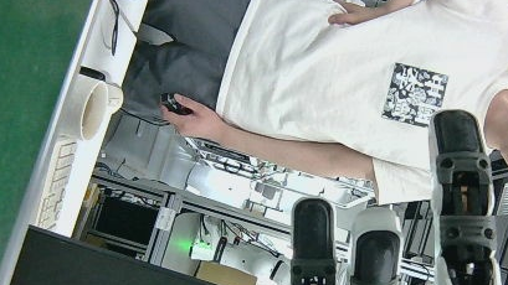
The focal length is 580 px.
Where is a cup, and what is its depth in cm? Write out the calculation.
Location: (95, 99)
Opposite edges: (79, 139), (101, 81)
Size in pixels = √((101 − 79)² + (139 − 81)²) = 62 px
Real size ≈ 8.6 cm
Distance = focal length × real size ÷ size in pixels = 580 × 8.6 ÷ 62 = 80.5 cm
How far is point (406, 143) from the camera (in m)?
1.26
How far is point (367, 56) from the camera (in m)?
1.23
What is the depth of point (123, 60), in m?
1.09
